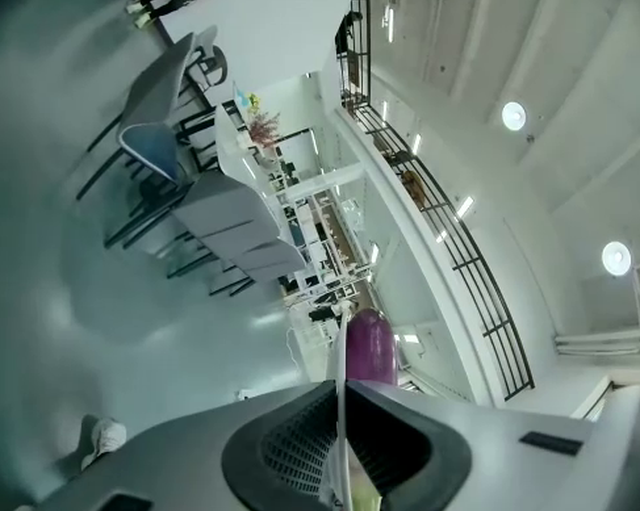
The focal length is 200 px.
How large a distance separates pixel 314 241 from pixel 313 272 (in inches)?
27.18

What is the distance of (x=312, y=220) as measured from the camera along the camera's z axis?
4242mm

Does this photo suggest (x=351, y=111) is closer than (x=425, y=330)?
No

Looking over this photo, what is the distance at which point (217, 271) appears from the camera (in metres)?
1.909

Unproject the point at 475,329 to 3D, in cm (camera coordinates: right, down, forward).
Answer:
(271.4, 122.4, 273.1)

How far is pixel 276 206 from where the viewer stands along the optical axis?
5.891 feet

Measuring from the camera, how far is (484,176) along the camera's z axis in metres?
4.359

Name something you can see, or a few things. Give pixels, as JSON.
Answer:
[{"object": "plate", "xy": [341, 361]}, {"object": "eggplant", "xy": [371, 347]}]

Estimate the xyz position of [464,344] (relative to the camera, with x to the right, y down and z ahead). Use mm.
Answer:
(2508, 1497, 2709)

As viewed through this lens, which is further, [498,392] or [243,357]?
[498,392]

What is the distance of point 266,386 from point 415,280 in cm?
391.1

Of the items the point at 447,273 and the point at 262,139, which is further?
the point at 447,273

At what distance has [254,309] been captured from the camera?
2.398 meters

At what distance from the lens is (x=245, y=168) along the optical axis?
3.759 ft

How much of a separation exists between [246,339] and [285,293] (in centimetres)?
220.5

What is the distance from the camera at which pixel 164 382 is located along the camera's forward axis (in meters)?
0.790

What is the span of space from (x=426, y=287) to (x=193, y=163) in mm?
4069

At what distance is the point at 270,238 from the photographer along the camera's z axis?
41.54 inches
